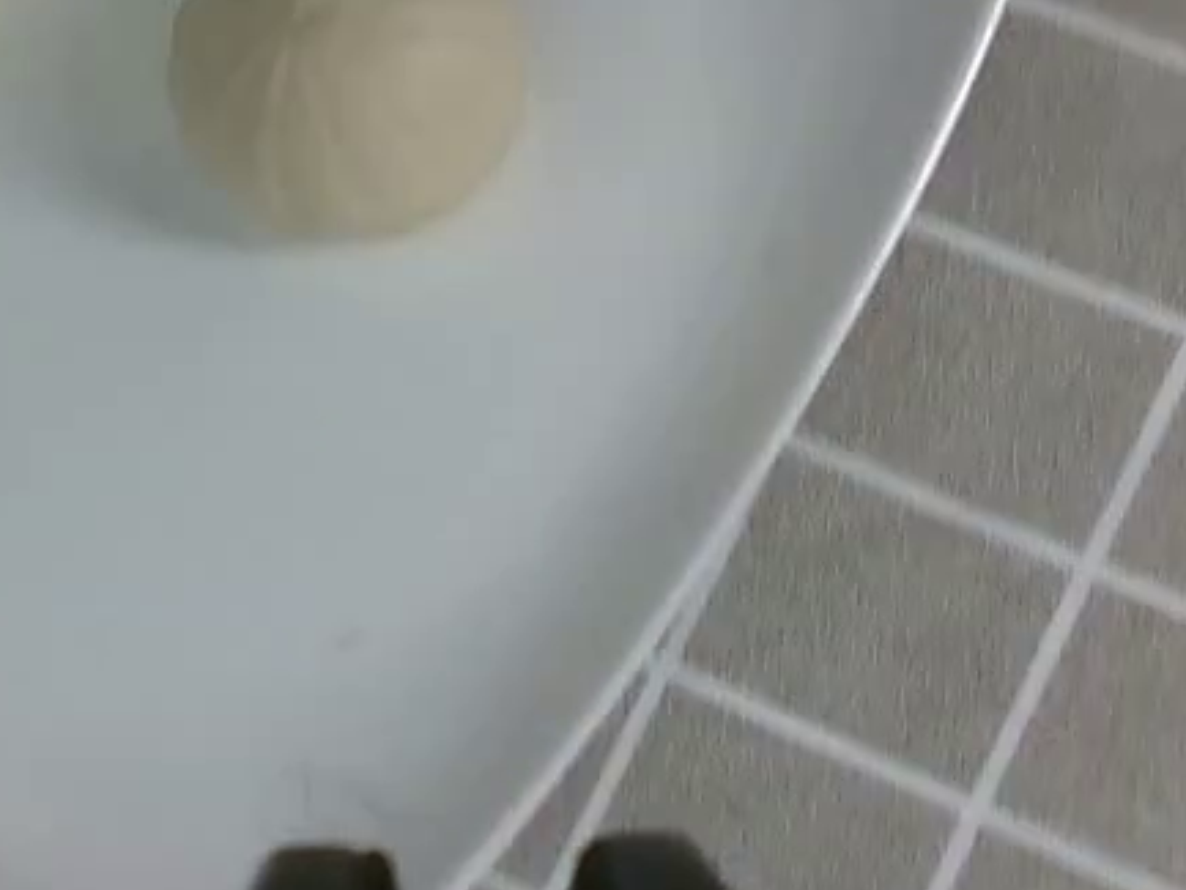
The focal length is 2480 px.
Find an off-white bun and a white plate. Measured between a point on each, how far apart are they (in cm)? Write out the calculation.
Off-white bun: pixel (346, 36), depth ≈ 35.2 cm
White plate: pixel (102, 551), depth ≈ 38.2 cm
Offset in the image plane ≈ 8.4 cm
Depth offset = 38.2 - 35.2 = 3.0 cm
Distance = √(offset in the image plane² + depth offset²) = √(8.4² + 3.0²) = 8.9 cm
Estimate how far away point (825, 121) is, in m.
0.38
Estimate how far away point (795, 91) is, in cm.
38.3
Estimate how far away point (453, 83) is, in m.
0.36
